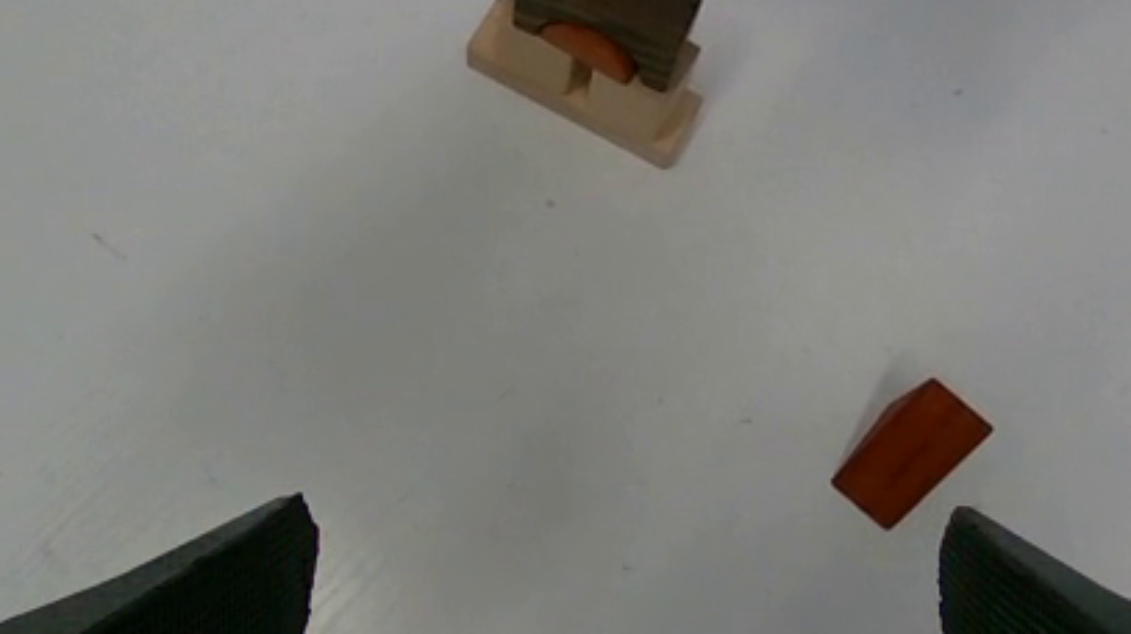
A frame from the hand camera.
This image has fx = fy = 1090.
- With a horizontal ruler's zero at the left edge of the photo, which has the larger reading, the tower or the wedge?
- the wedge
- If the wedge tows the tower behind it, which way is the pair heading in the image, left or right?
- right
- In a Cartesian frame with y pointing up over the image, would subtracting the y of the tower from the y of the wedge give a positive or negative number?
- negative
